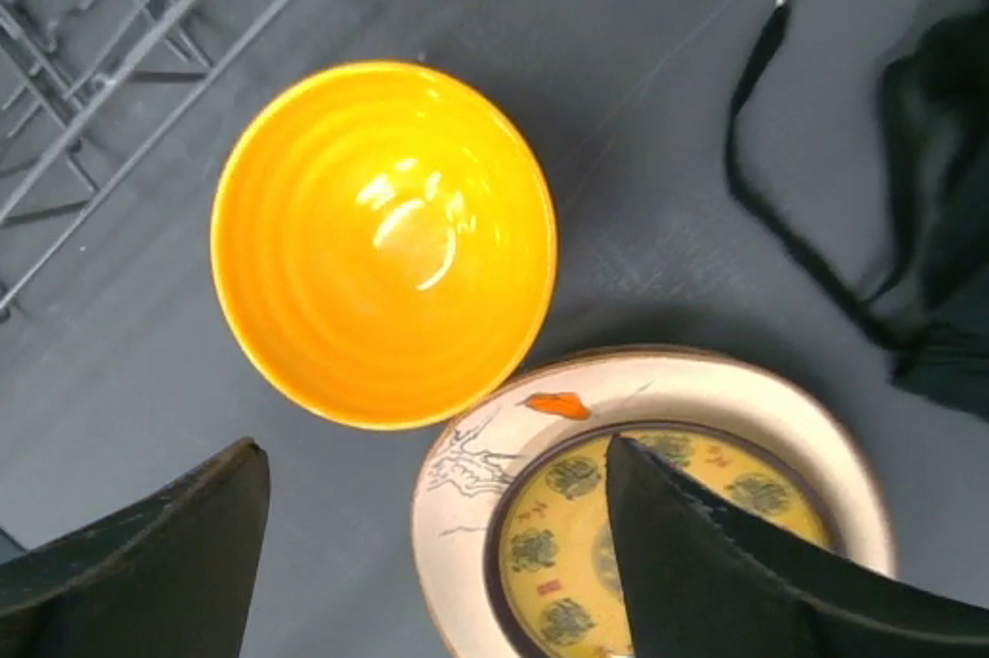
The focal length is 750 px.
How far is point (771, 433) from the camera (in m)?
0.293
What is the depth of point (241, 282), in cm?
28.2
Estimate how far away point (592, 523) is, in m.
0.332
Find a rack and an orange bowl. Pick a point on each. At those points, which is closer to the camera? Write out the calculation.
Rack: at (16, 16), depth ≈ 34.2 cm
Orange bowl: at (385, 240), depth ≈ 30.0 cm
Comparison: 30.0 < 34.2
Closer to the camera: orange bowl
